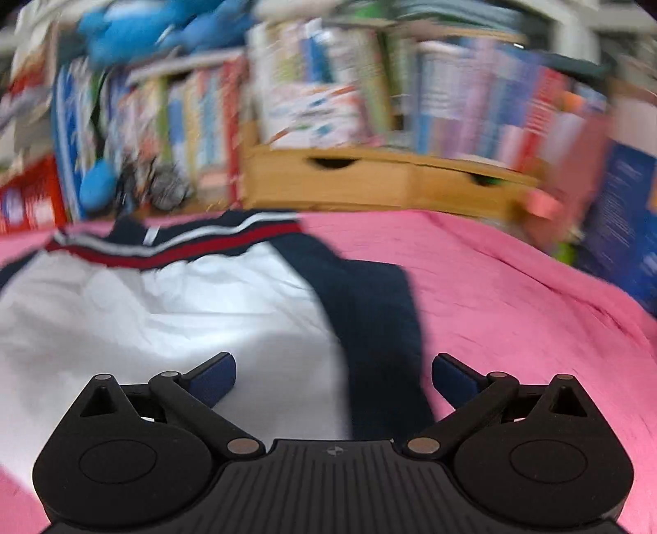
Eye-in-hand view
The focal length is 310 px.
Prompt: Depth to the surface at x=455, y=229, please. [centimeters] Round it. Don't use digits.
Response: Thirty-eight centimetres

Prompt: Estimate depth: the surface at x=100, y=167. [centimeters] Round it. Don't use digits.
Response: Thirty-six centimetres

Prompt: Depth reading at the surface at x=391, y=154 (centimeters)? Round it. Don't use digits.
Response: Forty centimetres

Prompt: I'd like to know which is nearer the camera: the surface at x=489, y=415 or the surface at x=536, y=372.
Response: The surface at x=489, y=415

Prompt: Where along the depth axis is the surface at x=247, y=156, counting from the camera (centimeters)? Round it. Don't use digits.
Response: Forty centimetres

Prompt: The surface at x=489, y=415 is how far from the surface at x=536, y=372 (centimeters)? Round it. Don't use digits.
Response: Sixteen centimetres

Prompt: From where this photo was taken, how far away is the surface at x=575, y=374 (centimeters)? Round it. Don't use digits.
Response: Eighteen centimetres

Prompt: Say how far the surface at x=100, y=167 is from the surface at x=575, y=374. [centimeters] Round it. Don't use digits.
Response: Sixty-four centimetres

